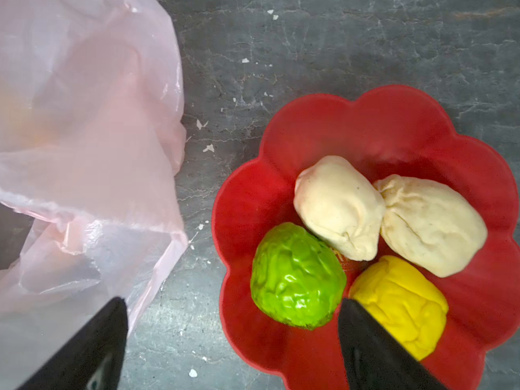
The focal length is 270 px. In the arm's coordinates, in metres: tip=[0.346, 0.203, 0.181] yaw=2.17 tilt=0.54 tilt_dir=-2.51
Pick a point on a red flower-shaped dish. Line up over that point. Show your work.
Red flower-shaped dish: at (365, 117)
Going straight down, the gripper lands at: (235, 232)
Gap right in the picture ≈ 0.113 m
Gap up in the picture ≈ 0.092 m
Picture right, in the arm's axes = (cos(yaw), sin(yaw)) = (cos(2.17), sin(2.17)) = (-0.564, 0.826)
Picture up, in the arm's axes = (-sin(yaw), cos(yaw)) = (-0.826, -0.564)
Move = gap right × picture right + gap up × picture up = 0.113 × (-0.564, 0.826) + 0.092 × (-0.826, -0.564) = (-0.140, 0.041) m
Target = tip + move = (0.346, 0.203) + (-0.140, 0.041) = (0.206, 0.244) m
Distance to move = √((-0.140)² + 0.041²) = 0.146 m
Lined up already (within 0.02 m)? 0.146 ≥ 0.02, so no
